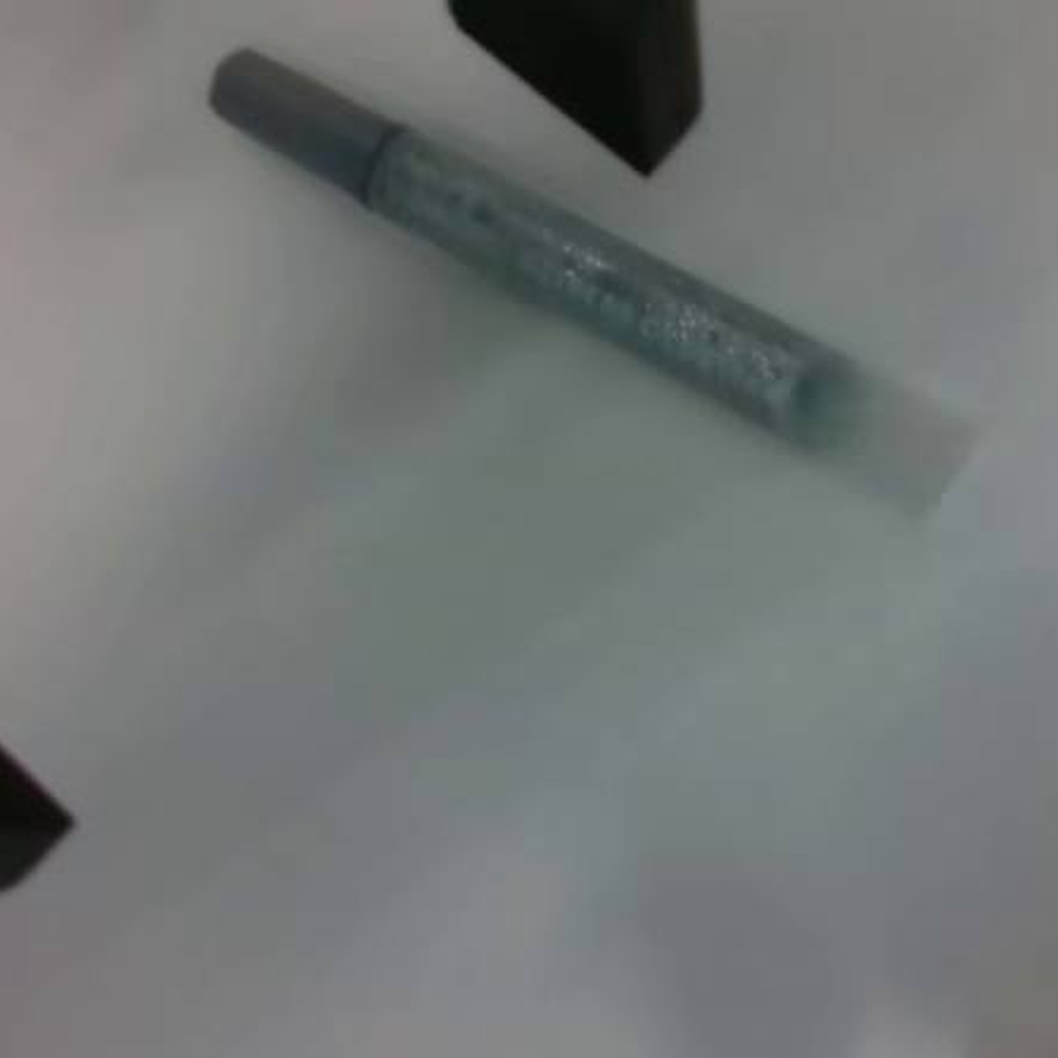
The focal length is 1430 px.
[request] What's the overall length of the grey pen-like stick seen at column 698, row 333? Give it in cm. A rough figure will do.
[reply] 12cm
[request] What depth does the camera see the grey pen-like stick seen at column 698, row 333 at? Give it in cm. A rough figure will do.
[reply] 20cm
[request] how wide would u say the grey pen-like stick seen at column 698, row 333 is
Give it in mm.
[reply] 14mm
